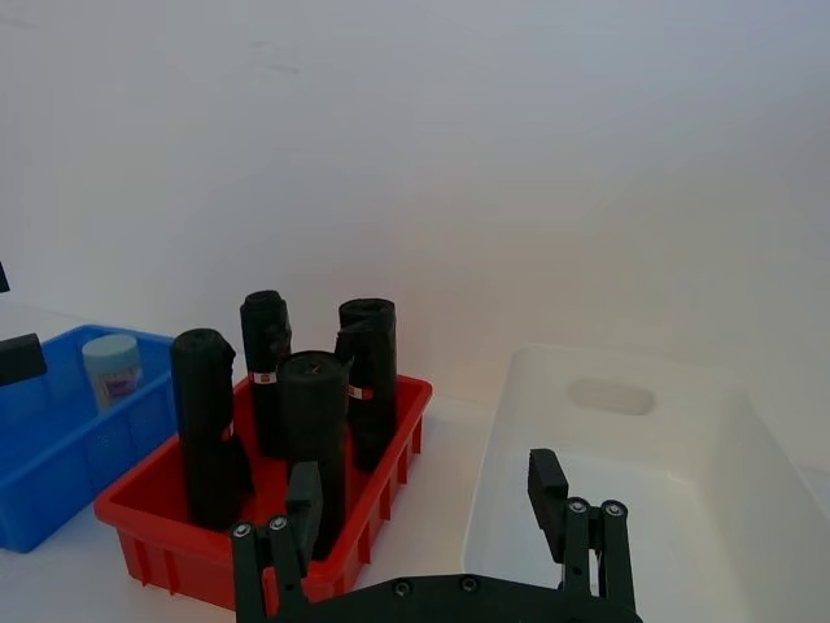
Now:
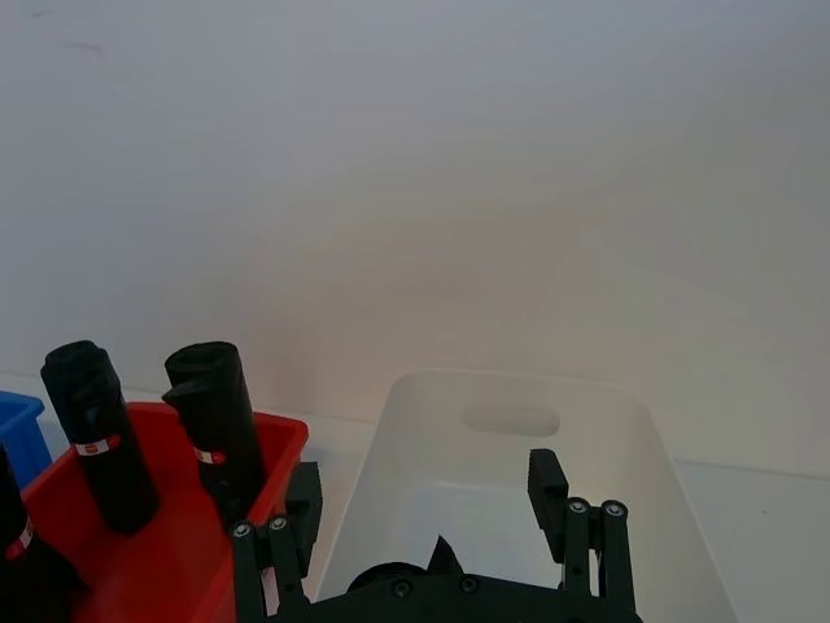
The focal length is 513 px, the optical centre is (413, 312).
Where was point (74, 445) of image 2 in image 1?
[252, 374]
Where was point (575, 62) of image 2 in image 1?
[691, 93]
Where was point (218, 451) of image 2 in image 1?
[368, 388]
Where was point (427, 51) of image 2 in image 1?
[565, 80]
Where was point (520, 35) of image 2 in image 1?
[646, 69]
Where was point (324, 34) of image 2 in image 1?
[481, 64]
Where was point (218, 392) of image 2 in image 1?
[379, 336]
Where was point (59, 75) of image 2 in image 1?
[260, 91]
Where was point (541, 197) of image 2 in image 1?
[652, 205]
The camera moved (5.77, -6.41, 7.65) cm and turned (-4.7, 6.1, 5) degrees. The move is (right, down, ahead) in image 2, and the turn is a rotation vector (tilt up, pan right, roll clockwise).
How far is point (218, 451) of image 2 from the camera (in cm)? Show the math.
Same point in image 1: (368, 388)
Lens distortion: small
With the camera's turn undone = (368, 388) rotated by (4.7, -6.1, -5) degrees = (318, 352)
Disparity in x = 318 − 218 = 100 px
Pixels from centre = 318 − 413 = -95 px
Depth = (focal length × move right − pixels from centre × move ahead) ÷ disparity = (513 × 5.77 − (-95) × 7.65) ÷ 100 = (2960.01 − (-726.75)) ÷ 100 = 3686.76 ÷ 100 = 36.9 cm
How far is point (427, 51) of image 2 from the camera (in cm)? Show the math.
Same point in image 1: (565, 80)
Lens distortion: small
With the camera's turn undone = (565, 80) rotated by (4.7, -6.1, -5) degrees = (490, 23)
Disparity in x = 490 − 427 = 63 px
Pixels from centre = 490 − 413 = 77 px
Depth = (focal length × move right − pixels from centre × move ahead) ÷ disparity = (513 × 5.77 − 77 × 7.65) ÷ 63 = (2960.01 − 589.05) ÷ 63 = 2370.96 ÷ 63 = 37.6 cm
